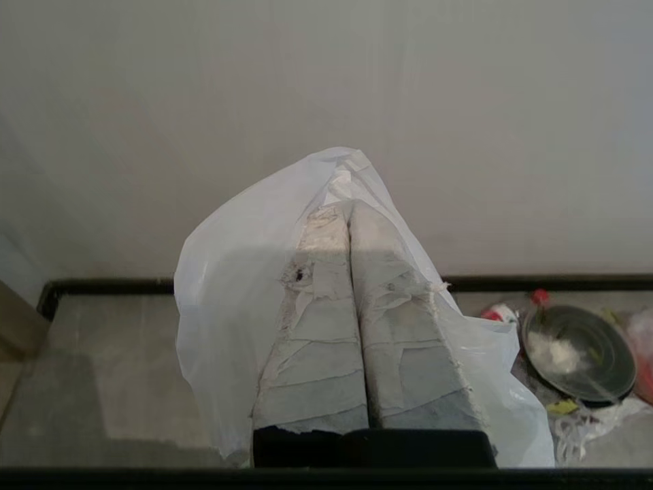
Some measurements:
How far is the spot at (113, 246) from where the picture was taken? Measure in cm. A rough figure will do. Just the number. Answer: 78
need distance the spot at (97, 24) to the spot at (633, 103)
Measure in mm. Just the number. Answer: 631
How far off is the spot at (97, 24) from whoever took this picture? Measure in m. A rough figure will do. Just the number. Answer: 0.46
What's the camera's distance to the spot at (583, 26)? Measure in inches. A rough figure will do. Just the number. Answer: 19
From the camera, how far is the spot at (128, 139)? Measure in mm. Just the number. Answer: 581
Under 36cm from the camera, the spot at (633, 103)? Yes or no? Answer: no
